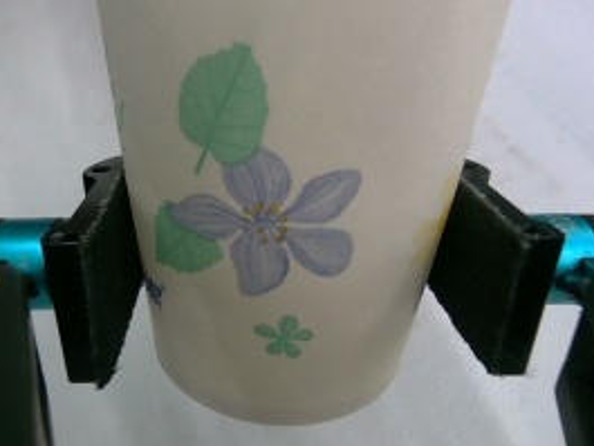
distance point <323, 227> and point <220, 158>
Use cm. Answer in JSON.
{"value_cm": 1.9}
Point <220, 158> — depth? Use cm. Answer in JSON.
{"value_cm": 7.0}
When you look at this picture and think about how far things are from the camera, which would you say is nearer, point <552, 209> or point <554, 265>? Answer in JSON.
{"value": "point <554, 265>"}
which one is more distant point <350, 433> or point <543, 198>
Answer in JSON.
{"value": "point <543, 198>"}
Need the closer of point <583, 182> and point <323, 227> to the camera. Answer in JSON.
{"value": "point <323, 227>"}
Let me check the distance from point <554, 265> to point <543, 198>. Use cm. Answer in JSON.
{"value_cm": 16.4}
